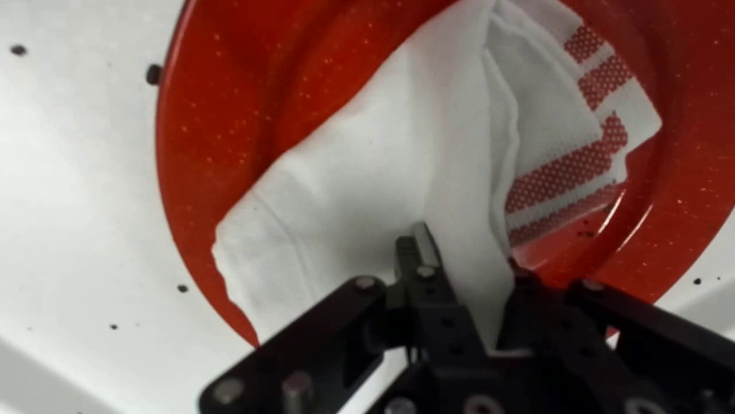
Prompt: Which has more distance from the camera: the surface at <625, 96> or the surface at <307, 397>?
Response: the surface at <625, 96>

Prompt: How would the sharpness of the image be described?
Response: Slightly soft and blurry

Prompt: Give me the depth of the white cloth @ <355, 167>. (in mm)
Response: 154 millimetres

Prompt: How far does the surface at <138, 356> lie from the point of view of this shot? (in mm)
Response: 221 millimetres

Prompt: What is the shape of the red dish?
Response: Round

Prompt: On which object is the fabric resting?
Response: The fabric is resting on the red speckled dish.

